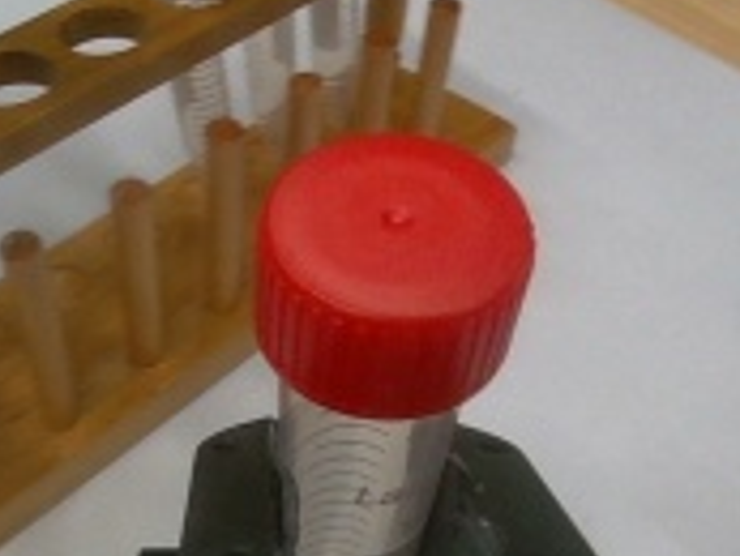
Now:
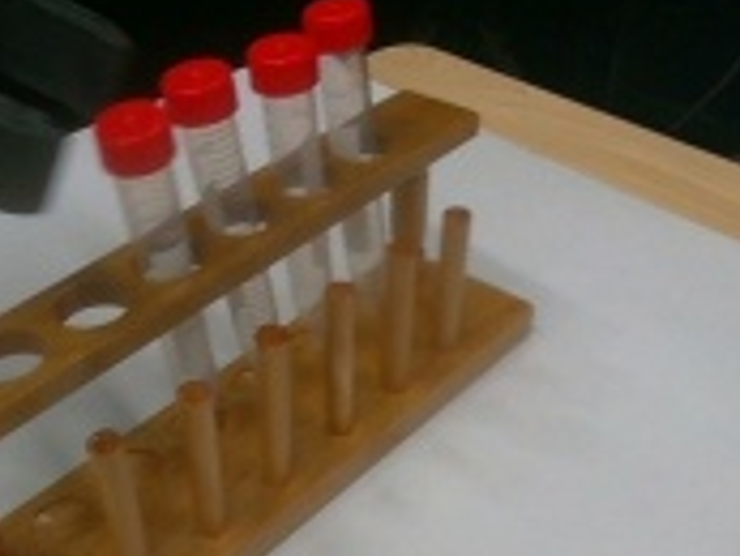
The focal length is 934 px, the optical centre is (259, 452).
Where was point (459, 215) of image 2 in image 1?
[448, 7]
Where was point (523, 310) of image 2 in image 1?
[506, 131]
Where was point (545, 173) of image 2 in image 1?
out of view
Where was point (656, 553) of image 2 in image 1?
[632, 406]
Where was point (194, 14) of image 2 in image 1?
out of view
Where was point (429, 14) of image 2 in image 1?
out of view
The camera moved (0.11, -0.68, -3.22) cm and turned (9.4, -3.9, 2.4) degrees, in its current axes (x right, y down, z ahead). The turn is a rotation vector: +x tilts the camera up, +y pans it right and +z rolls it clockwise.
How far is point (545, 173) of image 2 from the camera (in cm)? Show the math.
In image 1: out of view, so can't triangulate
Depth by eye ~ 46.6 cm
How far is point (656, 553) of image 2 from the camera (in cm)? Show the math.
In image 1: (632, 406)
Lens distortion: small
With the camera's turn undone = (632, 406) rotated by (-9.4, 3.9, -2.4) degrees = (711, 543)
Disparity in x = 711 - 656 = 55 px
Pixels from centre = 711 - 259 = 452 px
Depth = (focal length * move right - pixels from centre * move ahead) / disparity = (934 * 0.11 - 452 * (-3.22)) / 55 = (102.74 - (-1455.44)) / 55 = 1558.18 / 55 = 28.3 cm
